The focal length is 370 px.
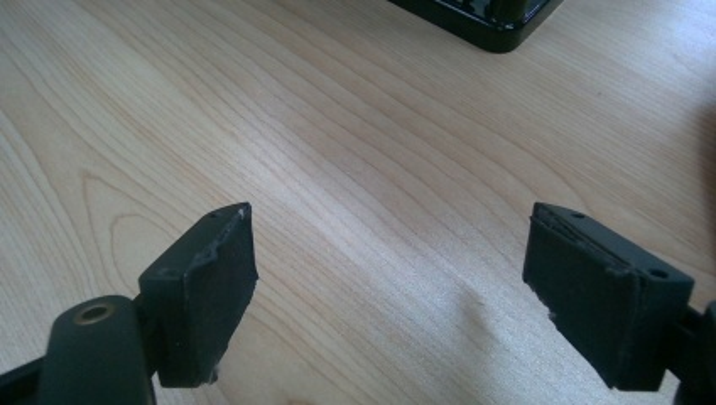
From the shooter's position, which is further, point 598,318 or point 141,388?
point 598,318

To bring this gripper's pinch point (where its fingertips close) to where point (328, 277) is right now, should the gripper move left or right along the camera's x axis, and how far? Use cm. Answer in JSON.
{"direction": "left", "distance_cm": 1.9}

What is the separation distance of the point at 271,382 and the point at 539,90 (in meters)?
0.166

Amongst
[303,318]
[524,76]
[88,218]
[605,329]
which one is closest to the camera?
[605,329]

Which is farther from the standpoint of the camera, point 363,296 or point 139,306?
point 363,296

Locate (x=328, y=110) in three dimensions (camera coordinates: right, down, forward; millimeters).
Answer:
(-13, -42, 169)

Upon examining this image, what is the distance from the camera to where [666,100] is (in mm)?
165

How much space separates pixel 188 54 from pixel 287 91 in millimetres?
62

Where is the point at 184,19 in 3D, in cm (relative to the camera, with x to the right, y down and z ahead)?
(-9.6, -10.2, 20.3)

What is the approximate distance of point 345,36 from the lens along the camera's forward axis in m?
0.192

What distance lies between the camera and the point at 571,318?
7.7cm

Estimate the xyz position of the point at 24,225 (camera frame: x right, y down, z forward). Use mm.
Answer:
(-134, 9, 147)

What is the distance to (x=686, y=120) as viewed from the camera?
0.524ft

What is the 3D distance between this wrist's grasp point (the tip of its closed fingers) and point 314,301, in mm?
41

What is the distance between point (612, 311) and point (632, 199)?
0.101 meters

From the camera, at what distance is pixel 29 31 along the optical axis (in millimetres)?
203

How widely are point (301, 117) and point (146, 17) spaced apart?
120 millimetres

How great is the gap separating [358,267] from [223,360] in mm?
55

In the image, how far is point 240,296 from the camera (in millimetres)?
87

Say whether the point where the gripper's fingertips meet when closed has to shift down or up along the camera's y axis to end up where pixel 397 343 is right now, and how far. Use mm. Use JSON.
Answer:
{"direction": "down", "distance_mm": 40}

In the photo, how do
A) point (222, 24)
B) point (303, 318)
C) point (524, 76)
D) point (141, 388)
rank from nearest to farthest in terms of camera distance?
point (141, 388) → point (303, 318) → point (524, 76) → point (222, 24)

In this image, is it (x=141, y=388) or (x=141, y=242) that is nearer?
(x=141, y=388)

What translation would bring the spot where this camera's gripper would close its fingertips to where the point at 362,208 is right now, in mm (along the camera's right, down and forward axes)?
(-7, -4, 33)

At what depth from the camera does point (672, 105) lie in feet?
0.538

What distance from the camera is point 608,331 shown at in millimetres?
67

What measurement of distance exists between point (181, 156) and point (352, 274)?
92 millimetres

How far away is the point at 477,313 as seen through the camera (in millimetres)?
125
